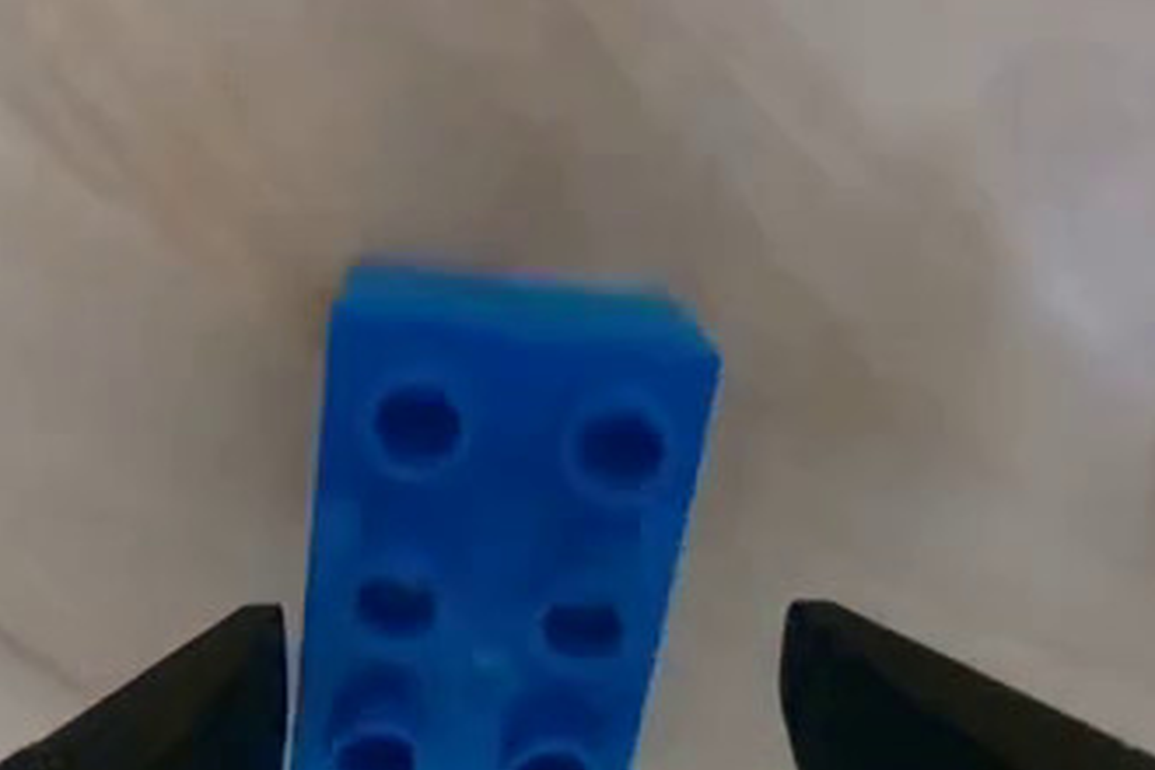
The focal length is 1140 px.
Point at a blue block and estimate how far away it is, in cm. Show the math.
Position in the image: (505, 663)
Edge pixels: (305, 590), (662, 634)
Span in pixels = sqrt((662 - 305)**2 + (634 - 590)**2) = 360 px
Real span ~ 3.2 cm
Distance from the camera = focal length * real span / span in pixels = 1140 * 3.2 / 360 = 10.1 cm
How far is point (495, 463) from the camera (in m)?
0.095
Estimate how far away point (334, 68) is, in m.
0.104
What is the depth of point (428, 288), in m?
0.101
